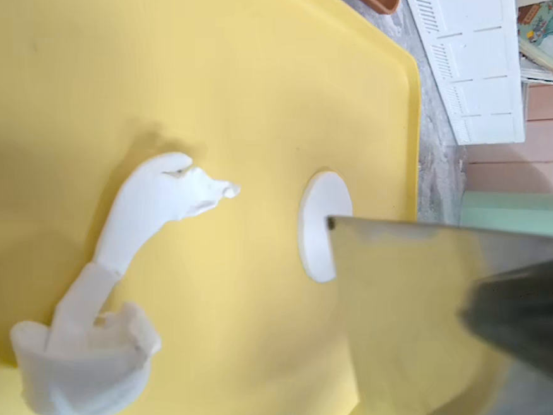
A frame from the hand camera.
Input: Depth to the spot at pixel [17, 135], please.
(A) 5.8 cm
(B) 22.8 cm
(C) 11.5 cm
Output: (C)
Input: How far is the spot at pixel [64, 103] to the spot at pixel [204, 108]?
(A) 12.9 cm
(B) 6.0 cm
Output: (B)
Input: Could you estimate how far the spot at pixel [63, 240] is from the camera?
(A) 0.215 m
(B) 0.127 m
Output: (B)
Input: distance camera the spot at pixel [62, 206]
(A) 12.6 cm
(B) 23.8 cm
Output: (A)
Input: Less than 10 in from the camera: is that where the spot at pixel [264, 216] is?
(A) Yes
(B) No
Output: (A)
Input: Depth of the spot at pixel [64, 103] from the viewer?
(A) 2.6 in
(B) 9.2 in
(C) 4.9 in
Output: (C)
